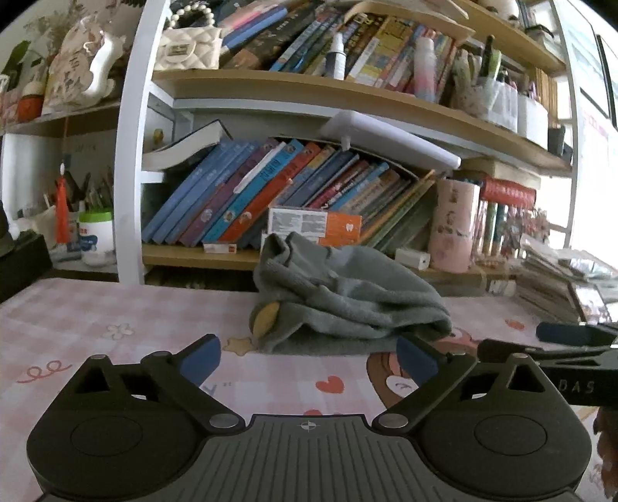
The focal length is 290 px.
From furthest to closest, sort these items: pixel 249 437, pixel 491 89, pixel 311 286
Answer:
pixel 491 89
pixel 311 286
pixel 249 437

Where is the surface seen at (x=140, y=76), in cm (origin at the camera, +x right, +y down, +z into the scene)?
(-24.9, -27.9, 30.1)

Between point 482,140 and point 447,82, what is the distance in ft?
0.475

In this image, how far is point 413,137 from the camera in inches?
14.71

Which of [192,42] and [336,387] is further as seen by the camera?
[192,42]

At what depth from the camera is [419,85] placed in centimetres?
42.3

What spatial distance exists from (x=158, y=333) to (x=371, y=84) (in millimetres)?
513

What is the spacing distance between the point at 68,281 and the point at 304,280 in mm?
402

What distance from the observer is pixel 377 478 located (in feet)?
0.137

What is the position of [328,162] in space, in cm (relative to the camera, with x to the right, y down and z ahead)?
(3.1, -17.9, 47.5)

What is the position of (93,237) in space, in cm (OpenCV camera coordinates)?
(-38.9, -5.2, 41.1)

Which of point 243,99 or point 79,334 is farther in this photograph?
point 243,99

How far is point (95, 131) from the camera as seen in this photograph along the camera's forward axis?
54.8 cm

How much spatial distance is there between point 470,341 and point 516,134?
1.392 ft

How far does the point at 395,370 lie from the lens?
26.1 cm

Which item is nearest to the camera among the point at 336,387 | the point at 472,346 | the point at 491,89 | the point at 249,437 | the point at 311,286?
the point at 249,437

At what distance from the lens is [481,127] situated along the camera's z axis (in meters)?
0.417

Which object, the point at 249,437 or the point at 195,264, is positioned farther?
the point at 195,264

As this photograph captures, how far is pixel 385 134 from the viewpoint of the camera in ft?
1.208

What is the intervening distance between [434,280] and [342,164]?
0.263m

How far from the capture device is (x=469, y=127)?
436 millimetres

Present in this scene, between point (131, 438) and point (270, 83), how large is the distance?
45.7cm

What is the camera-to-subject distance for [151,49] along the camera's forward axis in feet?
0.949
